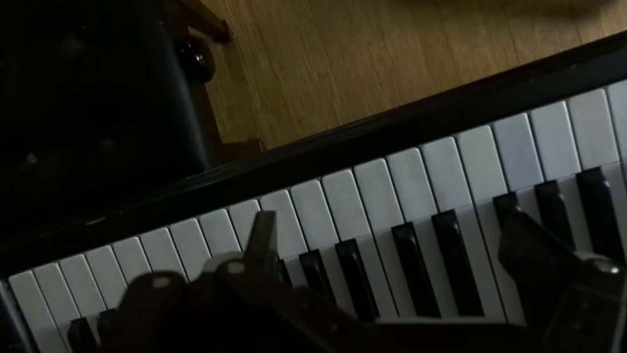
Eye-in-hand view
| closest to lens, the surface at (350, 333) or the surface at (184, 136) | surface at (350, 333) |
| the surface at (136, 330) distance to camera (millimetres) | 89 |
| estimated 3D distance, the surface at (379, 120) to the black key seen at (359, 281) (millimetres) | 119 |
| deeper of the surface at (586, 99) and the surface at (233, 122) | surface at (233, 122) |
| the black key seen at (359, 281) distance to camera (millimetres) | 294 |
| the surface at (379, 120) distance to camera (millimetres) | 312 |
